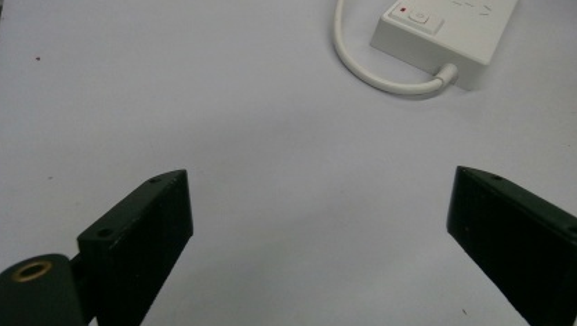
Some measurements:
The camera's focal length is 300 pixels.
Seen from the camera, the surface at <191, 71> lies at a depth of 209 millimeters.
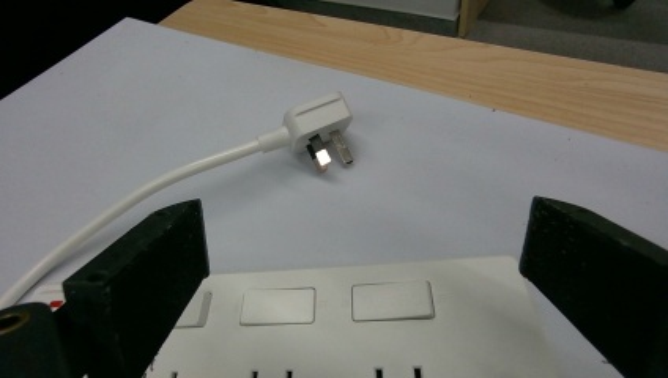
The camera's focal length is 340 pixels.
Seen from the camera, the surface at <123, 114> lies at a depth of 276 millimeters.
